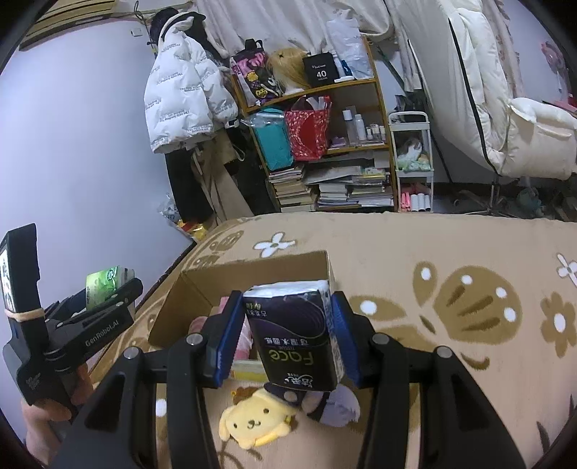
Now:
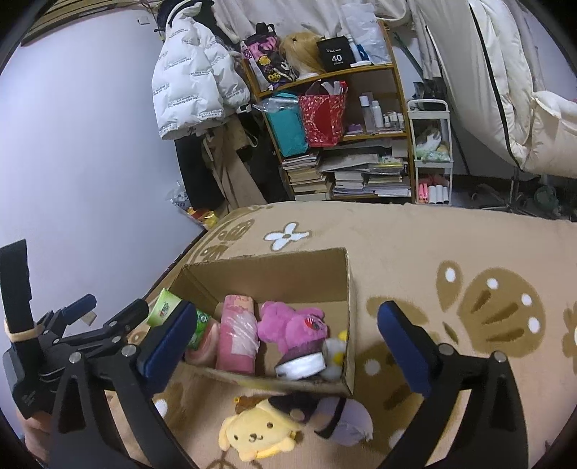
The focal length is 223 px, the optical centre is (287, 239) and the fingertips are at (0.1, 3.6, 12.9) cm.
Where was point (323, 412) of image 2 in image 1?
[313, 395]
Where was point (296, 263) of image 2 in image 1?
[283, 265]
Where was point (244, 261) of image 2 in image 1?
[238, 265]
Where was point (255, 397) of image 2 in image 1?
[251, 387]
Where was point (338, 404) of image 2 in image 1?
[326, 387]
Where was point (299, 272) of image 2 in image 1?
[286, 273]
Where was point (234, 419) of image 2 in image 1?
[233, 409]
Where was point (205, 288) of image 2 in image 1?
[200, 292]
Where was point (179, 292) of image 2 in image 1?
[177, 296]
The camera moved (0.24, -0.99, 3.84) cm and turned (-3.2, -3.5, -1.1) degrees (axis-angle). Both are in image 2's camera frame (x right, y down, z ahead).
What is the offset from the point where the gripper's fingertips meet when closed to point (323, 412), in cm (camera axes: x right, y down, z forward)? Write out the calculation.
Same point in image 1: (313, 395)
Lens distortion: too large to triangulate
Estimated depth: about 15.6 cm
Right of the camera: about 3.3 cm
Down from the camera: about 15.9 cm
Offset = (right, down, depth) - fingertips = (3.3, 15.9, 15.6) - (0.1, 3.6, 12.9) = (3.2, 12.3, 2.7) cm
Between the fingers? no
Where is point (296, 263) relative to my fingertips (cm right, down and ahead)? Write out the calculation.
Same point in image 1: (283, 265)
Lens distortion: small
Without the rotation = (283, 265) rotated by (3.2, 3.5, 1.1) degrees = (296, 253)
Shift in y = 253 - 263 = -10 px
Pixels from centre = 253 - 239 = 14 px
Depth = (focal length * move down - pixels from centre * move ahead) / shift = (223 * (-0.99) - 14 * 3.84) / (-10) = (-220.77 - 53.76) / (-10) = -274.53 / (-10) = 27.5 cm
Right of the camera = (x - centre x) * depth / focal length = (296 - 287) * 27.5 / 223 = 1.1 cm
Down from the camera = (y - centre y) * depth / focal length = (263 - 239) * 27.5 / 223 = 3.0 cm
Offset = (right, down, depth) - fingertips = (1.1, 3.0, 27.5) - (0.1, 3.6, 12.9) = (1.0, -0.6, 14.6) cm
Between the fingers? no
